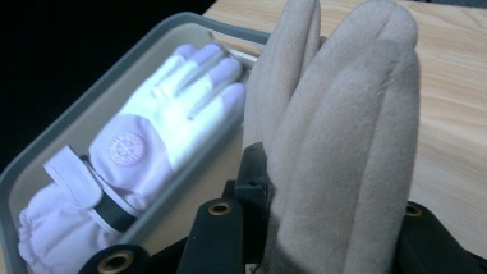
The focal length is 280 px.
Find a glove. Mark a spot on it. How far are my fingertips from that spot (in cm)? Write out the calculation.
Where the fingertips would meet: at (292, 169), depth ≈ 11.2 cm
Glove: at (78, 215), depth ≈ 22.5 cm
Ahead = object depth − fingertip depth = 22.5 − 11.2 = 11.3 cm
Right of the fingertips ≈ -16.5 cm
Down from the fingertips ≈ 4.4 cm
Distance = √(ahead² + right² + down²) = √(11.3² + (-16.5)² + 4.4²) = 20.5 cm
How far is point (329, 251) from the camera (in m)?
0.064
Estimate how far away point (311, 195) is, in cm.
6.4
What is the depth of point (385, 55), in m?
0.062
